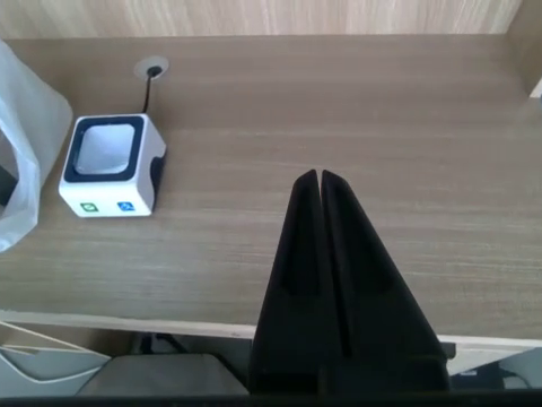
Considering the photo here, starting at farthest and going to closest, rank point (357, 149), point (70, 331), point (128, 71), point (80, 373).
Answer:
point (80, 373)
point (70, 331)
point (128, 71)
point (357, 149)

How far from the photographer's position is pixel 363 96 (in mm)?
538

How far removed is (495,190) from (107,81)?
59.1 centimetres

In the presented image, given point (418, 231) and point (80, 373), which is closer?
point (418, 231)

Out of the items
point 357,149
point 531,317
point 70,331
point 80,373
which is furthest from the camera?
point 80,373

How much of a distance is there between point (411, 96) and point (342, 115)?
0.108 m

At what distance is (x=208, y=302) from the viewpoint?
402mm

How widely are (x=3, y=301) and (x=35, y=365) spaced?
2.797ft

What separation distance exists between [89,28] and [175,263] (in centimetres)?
48.4

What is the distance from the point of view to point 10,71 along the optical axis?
46.4 centimetres

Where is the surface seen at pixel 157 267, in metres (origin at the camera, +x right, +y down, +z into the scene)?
(-0.129, 0.073, 0.429)

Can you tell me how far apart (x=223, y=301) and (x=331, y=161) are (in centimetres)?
22.3

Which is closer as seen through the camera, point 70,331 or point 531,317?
point 531,317

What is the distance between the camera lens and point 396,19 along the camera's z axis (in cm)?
58.0

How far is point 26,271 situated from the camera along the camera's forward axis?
0.441m

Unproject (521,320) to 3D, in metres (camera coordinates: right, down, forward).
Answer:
(0.254, 0.119, 0.361)

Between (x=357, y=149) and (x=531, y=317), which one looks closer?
(x=531, y=317)

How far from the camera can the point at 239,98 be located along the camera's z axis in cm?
55.8

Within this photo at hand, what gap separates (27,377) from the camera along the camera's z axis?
1.081 meters

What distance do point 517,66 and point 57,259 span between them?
2.253 feet

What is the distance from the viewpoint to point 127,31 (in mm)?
650

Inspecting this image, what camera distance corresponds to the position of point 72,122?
560 millimetres

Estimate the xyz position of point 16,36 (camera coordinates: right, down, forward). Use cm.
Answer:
(-46.0, -30.2, 68.1)
